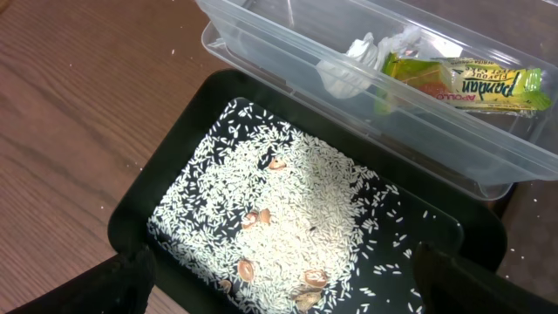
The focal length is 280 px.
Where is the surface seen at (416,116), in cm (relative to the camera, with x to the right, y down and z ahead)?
(9.0, -2.7, 18.8)

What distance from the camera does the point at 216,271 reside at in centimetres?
25.5

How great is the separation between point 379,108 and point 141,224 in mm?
238

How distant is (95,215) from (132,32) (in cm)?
21.3

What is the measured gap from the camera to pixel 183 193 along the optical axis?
0.276m

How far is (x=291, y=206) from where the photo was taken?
0.847ft

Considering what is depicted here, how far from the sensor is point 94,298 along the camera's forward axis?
0.223 ft

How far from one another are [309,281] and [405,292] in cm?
7.9

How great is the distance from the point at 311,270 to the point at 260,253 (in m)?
0.047

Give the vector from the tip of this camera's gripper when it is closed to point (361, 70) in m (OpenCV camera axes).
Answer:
(0.051, -0.088, 0.080)

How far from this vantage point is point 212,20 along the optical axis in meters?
0.246

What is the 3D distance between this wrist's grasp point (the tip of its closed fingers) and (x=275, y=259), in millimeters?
164

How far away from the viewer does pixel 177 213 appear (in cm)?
27.3

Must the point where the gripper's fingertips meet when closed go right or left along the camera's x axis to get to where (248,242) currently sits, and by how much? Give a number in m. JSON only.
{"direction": "left", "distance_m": 0.028}

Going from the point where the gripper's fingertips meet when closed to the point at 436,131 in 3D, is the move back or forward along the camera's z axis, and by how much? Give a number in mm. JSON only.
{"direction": "forward", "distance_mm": 97}

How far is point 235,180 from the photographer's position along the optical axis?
0.272 m

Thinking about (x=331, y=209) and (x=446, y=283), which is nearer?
(x=446, y=283)

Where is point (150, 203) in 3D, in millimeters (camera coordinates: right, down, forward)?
(-125, 44, 269)

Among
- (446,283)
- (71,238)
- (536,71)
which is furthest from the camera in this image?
(71,238)

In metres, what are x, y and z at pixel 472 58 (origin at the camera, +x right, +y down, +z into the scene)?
(0.169, -0.088, 0.249)

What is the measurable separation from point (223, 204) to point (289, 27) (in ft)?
0.652

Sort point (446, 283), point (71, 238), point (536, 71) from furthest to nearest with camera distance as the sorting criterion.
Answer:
1. point (71, 238)
2. point (536, 71)
3. point (446, 283)

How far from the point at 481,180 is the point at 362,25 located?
0.187m

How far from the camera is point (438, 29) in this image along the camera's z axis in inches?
10.91

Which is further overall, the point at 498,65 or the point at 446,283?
the point at 498,65

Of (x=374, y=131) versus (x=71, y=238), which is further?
(x=71, y=238)

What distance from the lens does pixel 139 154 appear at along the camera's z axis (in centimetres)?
29.6
